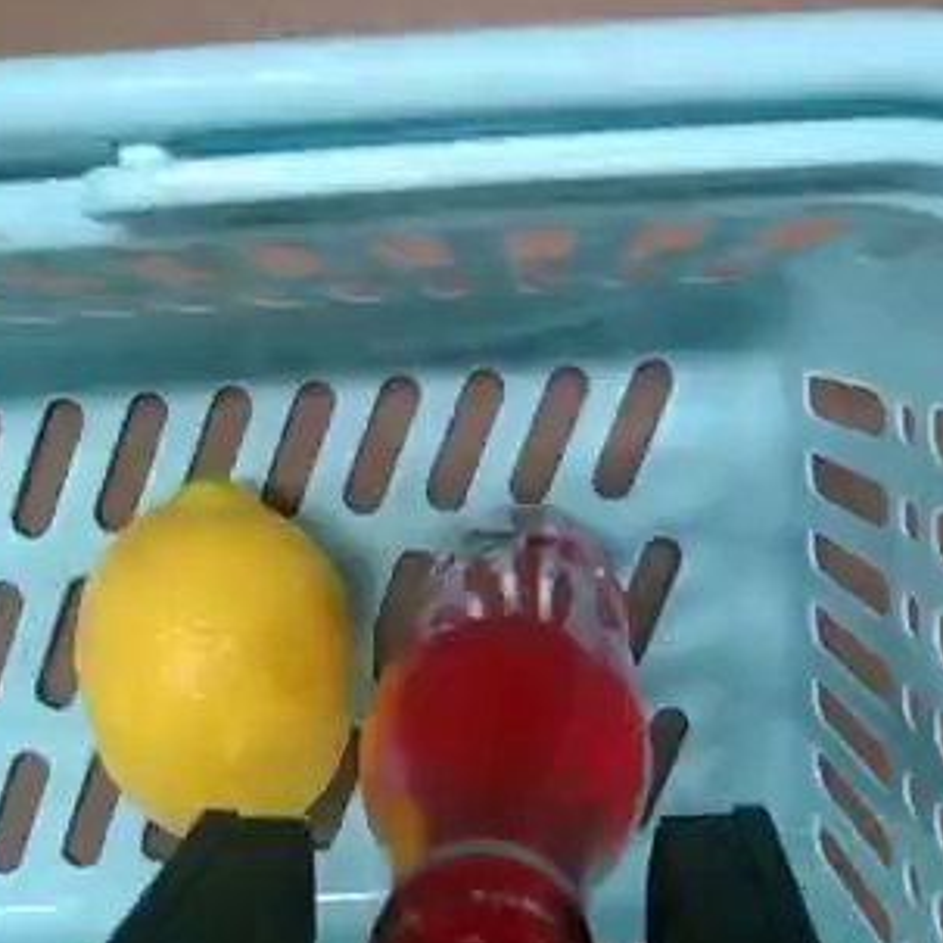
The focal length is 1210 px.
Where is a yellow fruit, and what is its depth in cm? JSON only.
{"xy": [213, 623], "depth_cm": 26.6}
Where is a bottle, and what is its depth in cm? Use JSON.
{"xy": [496, 941], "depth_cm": 13.4}
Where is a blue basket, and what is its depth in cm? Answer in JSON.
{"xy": [938, 371], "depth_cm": 21.2}
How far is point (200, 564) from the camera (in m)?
0.27
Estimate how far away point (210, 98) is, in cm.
12.7
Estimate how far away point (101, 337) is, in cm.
30.7
